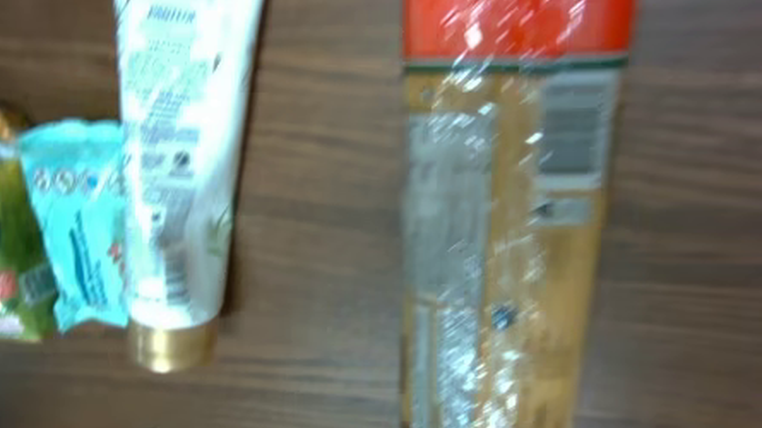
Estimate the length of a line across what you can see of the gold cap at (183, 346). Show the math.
Physical span ≈ 4.4 cm
Edge pixels: (130, 345), (213, 348)
Apparent span = √((213 - 130)² + (348 - 345)²) = 83 px
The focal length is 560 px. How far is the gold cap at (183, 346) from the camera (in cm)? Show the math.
Depth = focal length · physical span / apparent span = 560 · 4.4 / 83 = 29.7 cm
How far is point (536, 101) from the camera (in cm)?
20.6
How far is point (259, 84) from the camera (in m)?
0.27
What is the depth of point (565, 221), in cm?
22.1
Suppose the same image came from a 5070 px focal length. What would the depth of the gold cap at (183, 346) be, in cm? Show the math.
Depth = focal length · physical span / apparent span = 5070 · 4.4 / 83 = 268.8 cm
